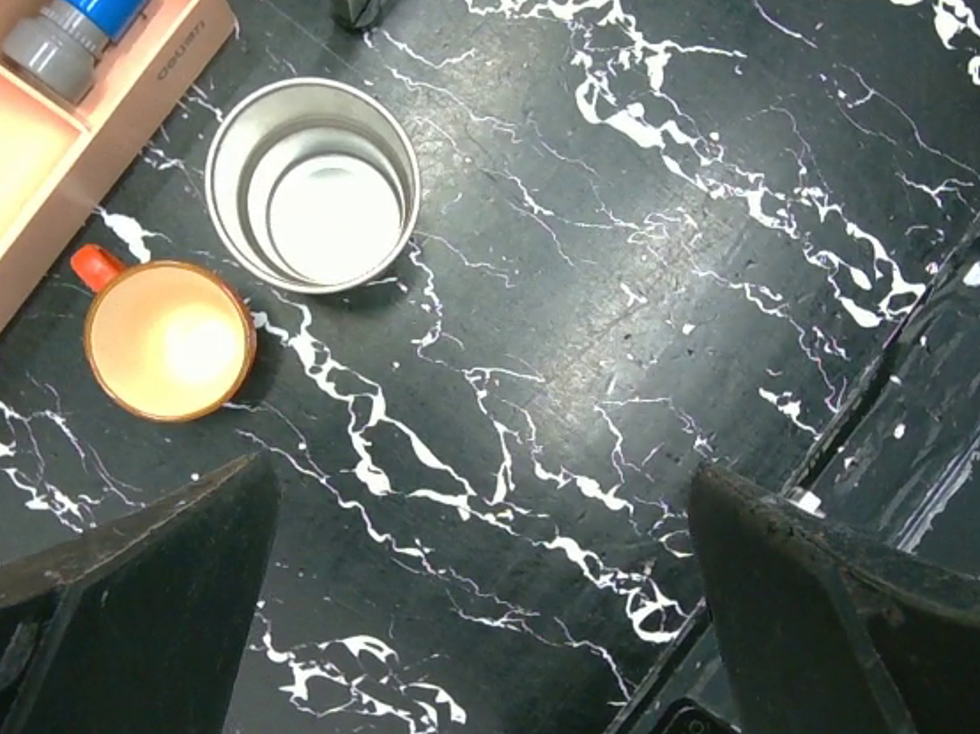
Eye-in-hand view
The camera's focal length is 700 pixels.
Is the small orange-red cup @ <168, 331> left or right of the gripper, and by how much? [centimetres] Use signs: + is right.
-13.0
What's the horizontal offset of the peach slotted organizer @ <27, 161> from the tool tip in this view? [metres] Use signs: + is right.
-0.195
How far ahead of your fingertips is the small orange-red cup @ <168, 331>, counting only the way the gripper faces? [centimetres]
11.8
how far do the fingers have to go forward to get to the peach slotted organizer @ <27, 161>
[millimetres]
179
